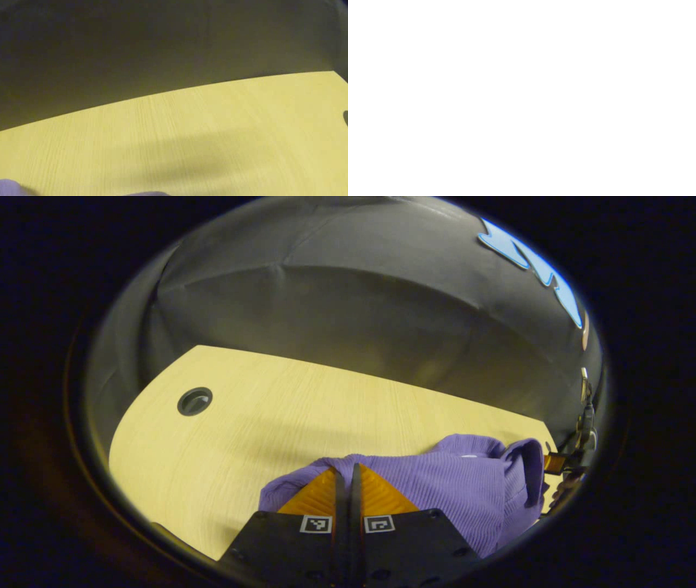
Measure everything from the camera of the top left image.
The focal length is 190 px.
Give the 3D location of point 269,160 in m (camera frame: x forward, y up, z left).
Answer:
(0.179, -0.071, -0.114)

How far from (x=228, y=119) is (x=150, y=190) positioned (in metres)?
0.141

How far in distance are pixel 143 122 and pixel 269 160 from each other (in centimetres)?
16.9

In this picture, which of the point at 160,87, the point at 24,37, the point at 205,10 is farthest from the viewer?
the point at 160,87

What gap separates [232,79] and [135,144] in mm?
204

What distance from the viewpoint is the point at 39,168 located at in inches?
6.59

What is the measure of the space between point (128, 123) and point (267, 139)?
183 mm

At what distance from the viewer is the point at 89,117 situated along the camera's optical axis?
24.5 centimetres

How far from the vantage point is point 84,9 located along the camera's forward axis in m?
0.167

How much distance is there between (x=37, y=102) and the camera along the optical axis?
218 mm

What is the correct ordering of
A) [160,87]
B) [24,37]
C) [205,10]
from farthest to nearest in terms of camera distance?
1. [160,87]
2. [205,10]
3. [24,37]

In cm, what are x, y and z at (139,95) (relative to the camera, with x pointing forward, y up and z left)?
(27.3, 0.4, 5.1)

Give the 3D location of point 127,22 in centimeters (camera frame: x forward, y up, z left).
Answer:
(19.5, 10.2, 4.8)

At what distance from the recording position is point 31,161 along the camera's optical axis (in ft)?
0.571

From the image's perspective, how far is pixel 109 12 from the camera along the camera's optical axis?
0.588ft

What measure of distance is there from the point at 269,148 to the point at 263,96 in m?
0.111

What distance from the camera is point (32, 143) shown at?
20.0cm

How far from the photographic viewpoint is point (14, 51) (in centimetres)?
16.1

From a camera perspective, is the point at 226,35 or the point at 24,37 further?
the point at 226,35

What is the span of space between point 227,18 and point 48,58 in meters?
0.241

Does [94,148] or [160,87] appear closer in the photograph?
[94,148]

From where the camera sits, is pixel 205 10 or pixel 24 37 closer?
pixel 24 37

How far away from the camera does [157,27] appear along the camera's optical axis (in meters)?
0.210
